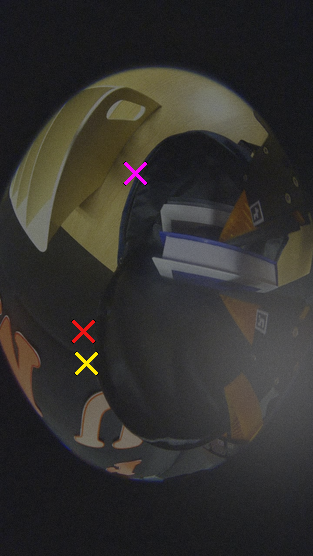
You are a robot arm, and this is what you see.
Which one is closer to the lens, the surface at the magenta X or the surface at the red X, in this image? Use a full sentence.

Between the surface at the red X and the surface at the magenta X, the nearer to the camera turns out to be the surface at the magenta X.

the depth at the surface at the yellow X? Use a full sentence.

The estimated depth of the surface at the yellow X from the camera is 25.8 centimeters.

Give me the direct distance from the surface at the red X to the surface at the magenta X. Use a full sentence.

As the crow flies, the surface at the red X to the surface at the magenta X is 38.0 centimeters.

